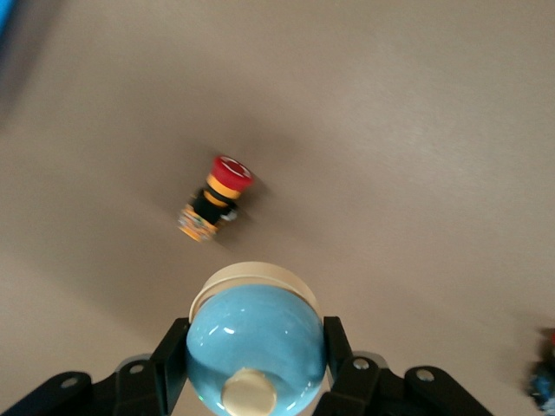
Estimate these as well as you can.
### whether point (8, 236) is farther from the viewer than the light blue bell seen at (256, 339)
Yes.

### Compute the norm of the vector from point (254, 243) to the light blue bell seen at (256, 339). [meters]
I'd say 0.207 m.

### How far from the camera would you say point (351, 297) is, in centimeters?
Around 33.2 cm.

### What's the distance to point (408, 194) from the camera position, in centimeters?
Around 30.0 cm.

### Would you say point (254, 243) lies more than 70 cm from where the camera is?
No.

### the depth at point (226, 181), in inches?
It's 11.2 in away.

